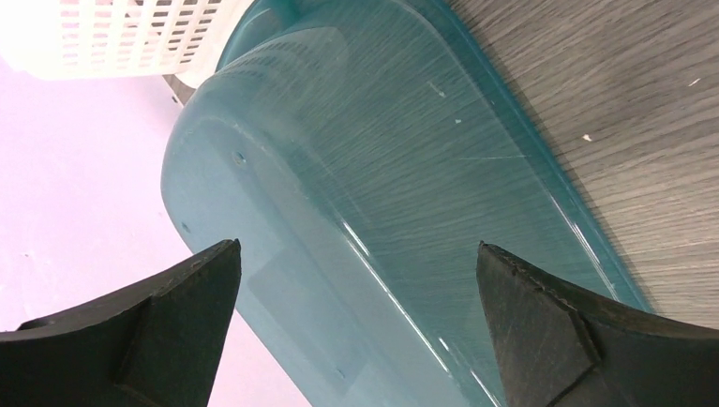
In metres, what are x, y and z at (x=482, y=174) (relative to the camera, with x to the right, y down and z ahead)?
(0.059, -0.014, 0.194)

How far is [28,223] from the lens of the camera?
35.3 centimetres

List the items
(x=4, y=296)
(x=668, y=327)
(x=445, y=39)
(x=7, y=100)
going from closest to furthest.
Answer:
(x=668, y=327) → (x=445, y=39) → (x=4, y=296) → (x=7, y=100)

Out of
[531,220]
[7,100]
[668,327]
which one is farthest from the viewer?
[7,100]

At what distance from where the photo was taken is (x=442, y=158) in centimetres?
20.5

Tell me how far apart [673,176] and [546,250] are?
2.60 inches

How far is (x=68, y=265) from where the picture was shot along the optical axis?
0.362 meters

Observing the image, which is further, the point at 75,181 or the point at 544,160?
the point at 75,181

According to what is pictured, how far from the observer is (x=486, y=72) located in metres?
0.165

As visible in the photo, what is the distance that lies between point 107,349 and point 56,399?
0.011m

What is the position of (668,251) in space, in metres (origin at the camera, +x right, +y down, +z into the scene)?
(0.122, 0.019, 0.156)

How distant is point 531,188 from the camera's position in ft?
0.593

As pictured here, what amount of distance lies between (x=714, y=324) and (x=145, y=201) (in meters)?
0.438

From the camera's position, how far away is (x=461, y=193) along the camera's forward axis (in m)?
0.210

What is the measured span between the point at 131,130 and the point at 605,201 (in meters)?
0.422

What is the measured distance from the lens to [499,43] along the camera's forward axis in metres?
0.155

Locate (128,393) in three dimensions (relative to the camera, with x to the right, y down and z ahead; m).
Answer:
(-0.045, 0.037, 0.079)

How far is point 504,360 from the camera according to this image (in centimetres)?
11.9

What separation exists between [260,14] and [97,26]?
0.084 metres

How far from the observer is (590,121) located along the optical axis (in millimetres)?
149

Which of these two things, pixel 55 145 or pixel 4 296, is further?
pixel 55 145

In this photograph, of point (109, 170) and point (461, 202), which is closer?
point (461, 202)

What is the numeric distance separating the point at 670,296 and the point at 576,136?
0.261ft
